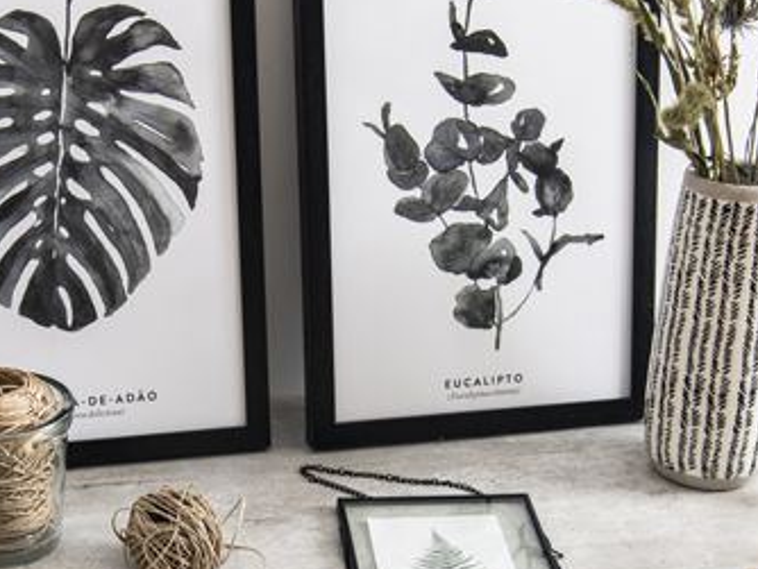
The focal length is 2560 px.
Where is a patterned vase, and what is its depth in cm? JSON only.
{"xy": [720, 334], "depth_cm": 179.8}
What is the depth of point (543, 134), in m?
1.878
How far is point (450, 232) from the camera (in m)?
1.888
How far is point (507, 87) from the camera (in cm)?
186.3
